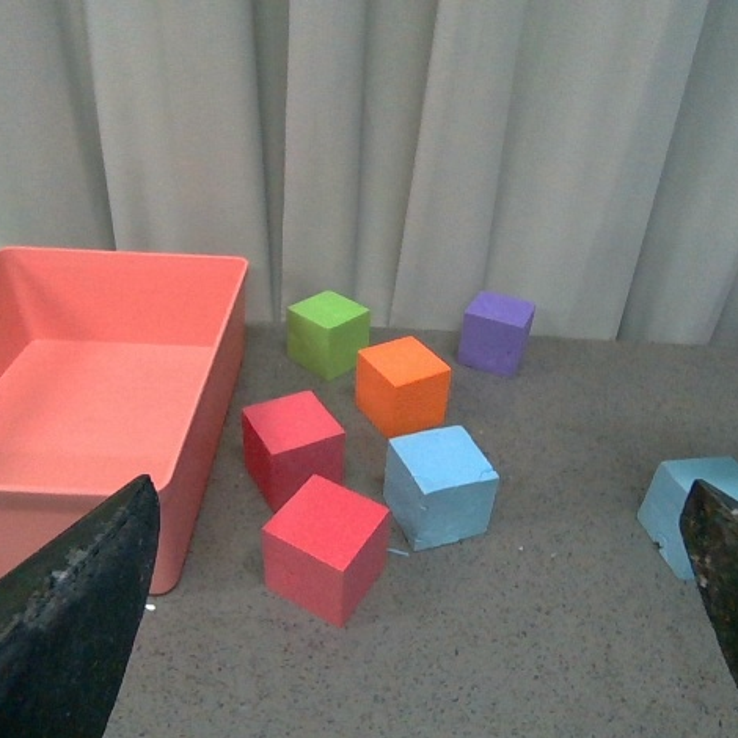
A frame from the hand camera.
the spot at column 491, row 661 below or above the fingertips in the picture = Below.
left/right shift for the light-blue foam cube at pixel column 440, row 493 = Right: 0.046 m.
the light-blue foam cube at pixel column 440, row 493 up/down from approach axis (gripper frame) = Down: 0.208 m.
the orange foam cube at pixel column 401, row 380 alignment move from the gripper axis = Right: 0.028 m, down: 0.194 m.
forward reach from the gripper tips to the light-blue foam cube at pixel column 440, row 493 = 0.252 m.
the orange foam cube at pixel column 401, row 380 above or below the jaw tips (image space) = Above.
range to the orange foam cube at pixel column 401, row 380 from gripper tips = 0.429 m.
